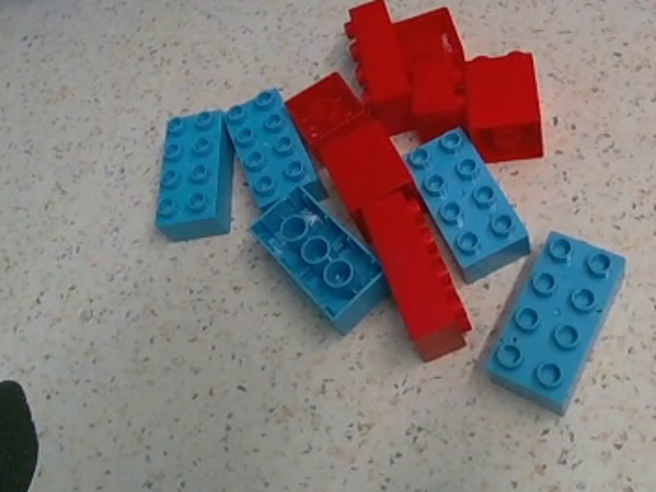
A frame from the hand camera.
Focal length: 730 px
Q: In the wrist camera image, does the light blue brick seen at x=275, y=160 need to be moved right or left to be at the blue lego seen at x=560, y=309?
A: right
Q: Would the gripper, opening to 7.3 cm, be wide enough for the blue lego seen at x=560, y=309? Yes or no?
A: yes
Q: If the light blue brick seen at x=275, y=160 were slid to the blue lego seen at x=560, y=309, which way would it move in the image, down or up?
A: down
